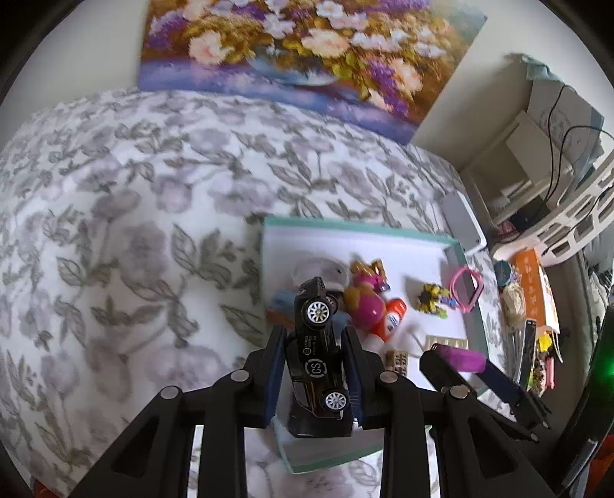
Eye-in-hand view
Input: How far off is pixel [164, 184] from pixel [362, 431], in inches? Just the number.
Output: 13.5
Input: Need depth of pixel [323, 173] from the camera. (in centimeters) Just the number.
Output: 30.7
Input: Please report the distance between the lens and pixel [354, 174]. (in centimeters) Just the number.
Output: 32.8
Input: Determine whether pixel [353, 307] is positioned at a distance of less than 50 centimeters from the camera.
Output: Yes
